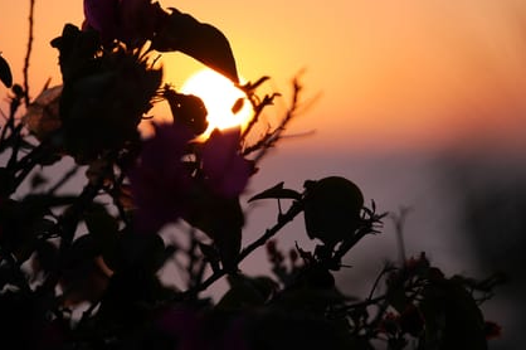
**please estimate depth for the leaf silhouette at (x=196, y=43)
I need it in cm.**
62.5

**please estimate depth for pixel (x=142, y=24)
I need it in cm.**
60.9

**please estimate depth for the bougainvillea flower at (x=161, y=178)
I need it in cm.**
54.7

**please estimate depth for pixel (x=157, y=212)
I need it in cm.**
54.4

**please estimate depth for pixel (x=318, y=200)
I need it in cm.**
65.0

**please estimate depth for pixel (x=407, y=278)
I need it in cm.**
65.7

**dist the leaf silhouette at (x=196, y=43) to the bougainvillea flower at (x=161, y=178)? I need it in cm.**
10.0

